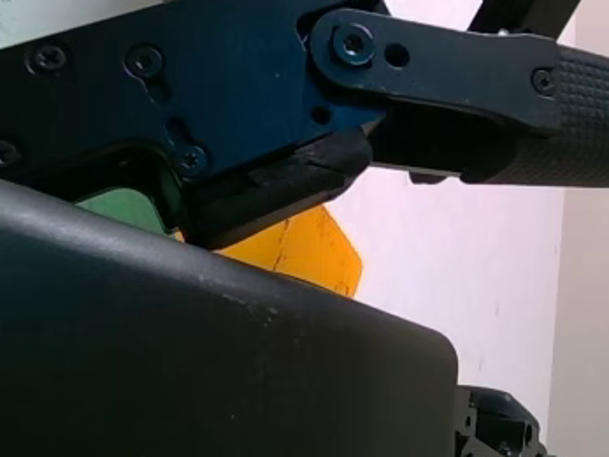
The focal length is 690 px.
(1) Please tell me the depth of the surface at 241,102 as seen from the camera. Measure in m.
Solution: 0.084 meters.
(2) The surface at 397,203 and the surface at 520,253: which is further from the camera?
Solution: The surface at 520,253.
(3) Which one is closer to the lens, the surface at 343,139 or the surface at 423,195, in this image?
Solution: The surface at 343,139.
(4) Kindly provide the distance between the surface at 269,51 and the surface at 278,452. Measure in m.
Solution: 0.046 meters.
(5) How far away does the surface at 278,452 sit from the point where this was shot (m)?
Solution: 0.073 meters.
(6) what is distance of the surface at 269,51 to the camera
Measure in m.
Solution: 0.085 meters.
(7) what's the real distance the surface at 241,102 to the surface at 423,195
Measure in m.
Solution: 0.342 meters.
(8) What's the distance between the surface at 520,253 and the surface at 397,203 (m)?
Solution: 0.234 meters.
